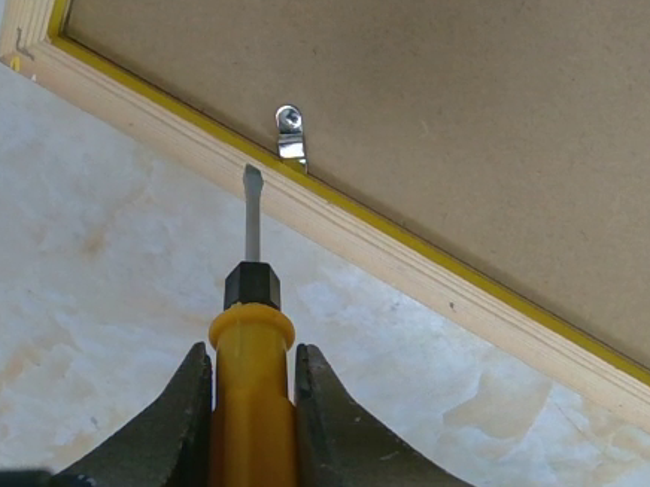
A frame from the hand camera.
Question: What's the camera's distance to the spot at column 436, row 75 (centimeters)? No need to be exact. Tell me briefly.
Answer: The camera is 19 cm from the spot at column 436, row 75.

Question: Which is farther from the spot the photo was taken from, the spot at column 227, row 371 or the spot at column 495, row 39? Tell me briefly.
Answer: The spot at column 495, row 39, by depth.

Question: From the camera, how far is the spot at column 142, row 55 (centimeters)? No need to be exact. Tell me briefly.
Answer: Roughly 20 cm from the viewpoint.

Question: If I'm looking through this camera, how far away is the spot at column 609, row 124 (centimeters)? No need to be exact. Tell me briefly.
Answer: It's roughly 18 cm from the lens.

Question: What is the distance between the camera and the spot at column 640, row 78 (centimeters)? No need to be exact. Tell me briefly.
Answer: Approximately 18 cm.

Question: What is the true 3D distance from the spot at column 495, row 39 to the spot at column 640, row 78 (centimeters)? No need to be exact. Tell me briefly.
Answer: roughly 4 cm

Question: the depth at the spot at column 331, row 63 (centimeters)? No need to be exact. Tell me briefly.
Answer: The depth is 19 cm.

